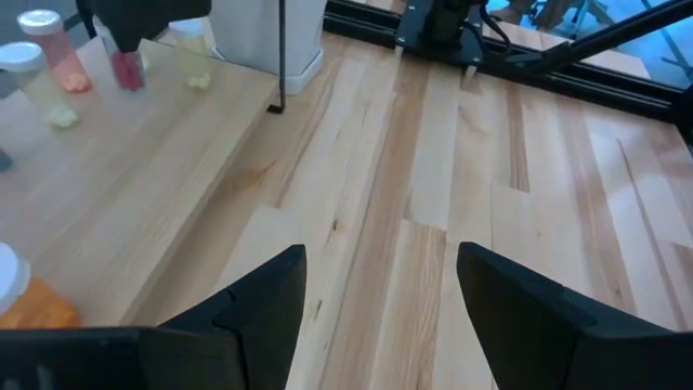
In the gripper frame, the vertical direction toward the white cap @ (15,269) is down.
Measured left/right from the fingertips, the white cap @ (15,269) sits 6 inches to the left.
